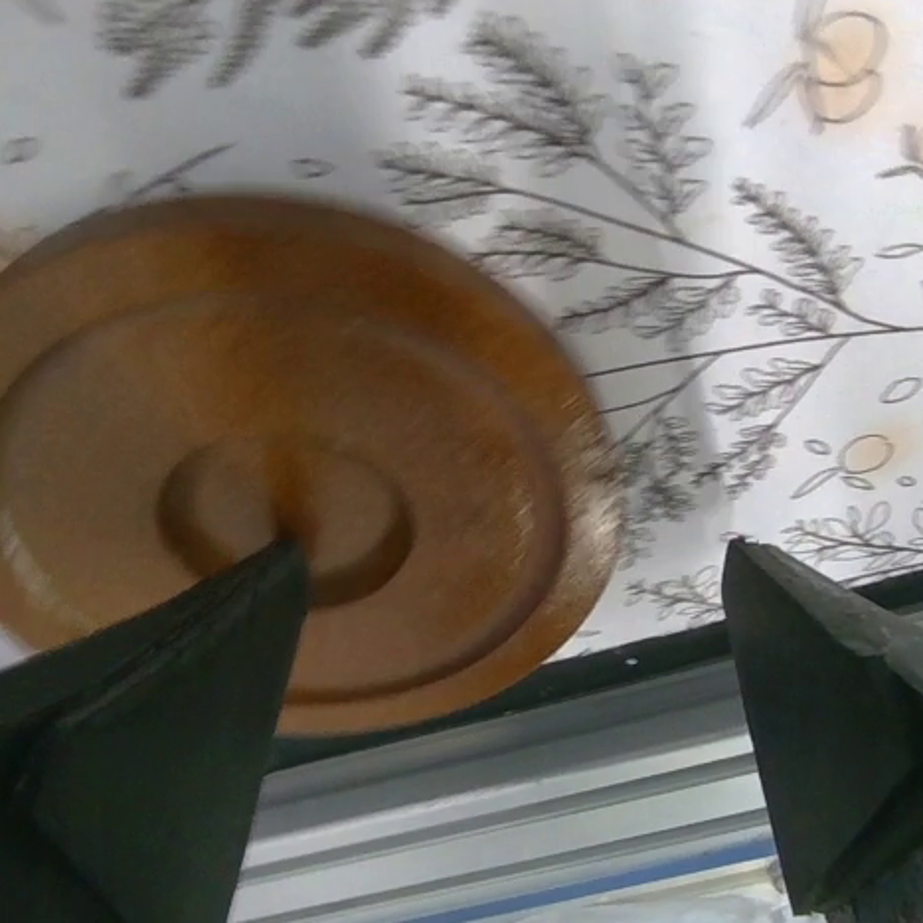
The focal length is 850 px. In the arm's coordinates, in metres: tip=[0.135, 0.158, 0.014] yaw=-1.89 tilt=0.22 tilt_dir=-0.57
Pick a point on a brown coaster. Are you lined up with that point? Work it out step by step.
Brown coaster: pixel (236, 374)
Going straight down, the gripper lands at: (521, 564)
Gap right in the image: about -0.040 m
Gap up in the image: about 0.042 m
Image right, in the arm's axes = (cos(yaw), sin(yaw)) = (cos(-1.89), sin(-1.89)) = (-0.314, -0.949)
Image up, in the arm's axes = (-sin(yaw), cos(yaw)) = (0.949, -0.314)
Move = gap right * image right + gap up * image up = -0.040 * (-0.314, -0.949) + 0.042 * (0.949, -0.314) = (0.052, 0.025) m
New position = tip + move = (0.135, 0.158) + (0.052, 0.025) = (0.187, 0.183) m
Length of the move = sqrt(0.052^2 + 0.025^2) = 0.058 m
Lined up (within 0.02 m)? 0.058 >= 0.02, so no
